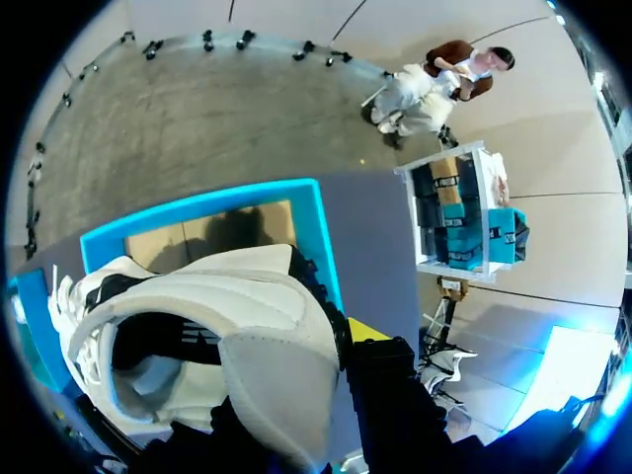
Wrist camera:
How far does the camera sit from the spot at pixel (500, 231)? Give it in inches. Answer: 32.0 inches
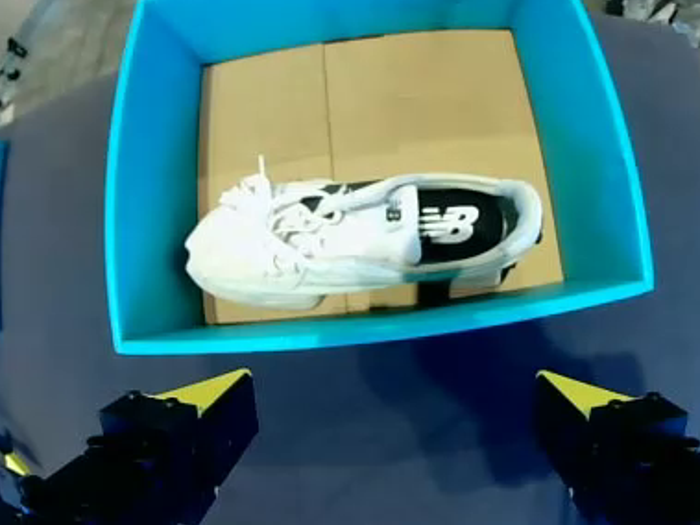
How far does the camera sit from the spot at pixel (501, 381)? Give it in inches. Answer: 13.4 inches
